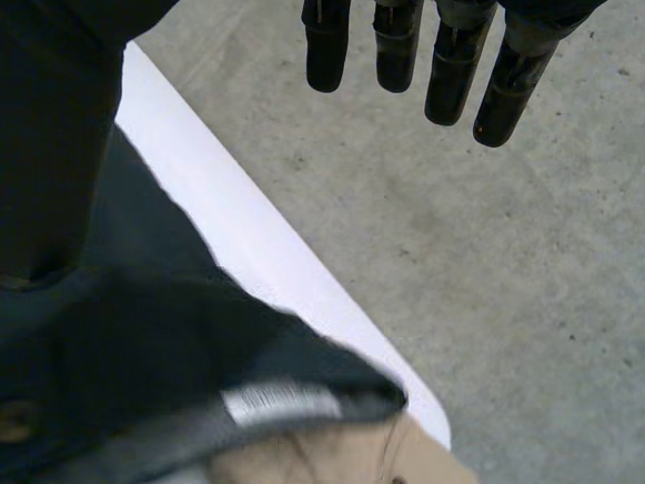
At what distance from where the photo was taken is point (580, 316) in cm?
59.0

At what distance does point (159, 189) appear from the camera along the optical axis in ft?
1.441

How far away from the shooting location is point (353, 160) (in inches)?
24.40

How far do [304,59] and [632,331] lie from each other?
56.7 cm

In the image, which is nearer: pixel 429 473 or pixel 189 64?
pixel 429 473

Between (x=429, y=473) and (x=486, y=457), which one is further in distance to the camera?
(x=486, y=457)

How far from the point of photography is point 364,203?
0.631 meters

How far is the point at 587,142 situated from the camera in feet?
1.775

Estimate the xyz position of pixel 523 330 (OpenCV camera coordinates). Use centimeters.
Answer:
(27.9, 12.3, 61.4)

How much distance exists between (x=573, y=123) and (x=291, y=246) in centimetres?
38.9

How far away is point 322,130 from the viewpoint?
0.621 m

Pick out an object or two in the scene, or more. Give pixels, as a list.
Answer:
- tan garment (335,475)

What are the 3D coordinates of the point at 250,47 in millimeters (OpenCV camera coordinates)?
(-103, -278, 621)

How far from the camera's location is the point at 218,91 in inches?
25.54

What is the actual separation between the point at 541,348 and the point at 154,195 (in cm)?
54.1

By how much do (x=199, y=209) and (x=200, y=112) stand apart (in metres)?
0.242

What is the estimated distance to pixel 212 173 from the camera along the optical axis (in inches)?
22.60

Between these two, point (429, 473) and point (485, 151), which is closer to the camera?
point (429, 473)
